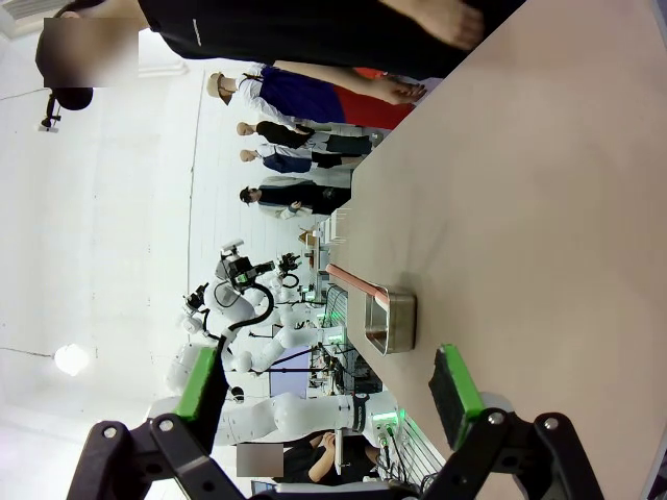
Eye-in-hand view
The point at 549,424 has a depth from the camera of 9 cm.
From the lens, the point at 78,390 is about 380 cm away.
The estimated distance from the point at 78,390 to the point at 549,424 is 525 cm.
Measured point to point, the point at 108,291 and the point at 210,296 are 370 cm apart.
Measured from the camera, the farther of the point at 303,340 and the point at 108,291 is the point at 108,291.
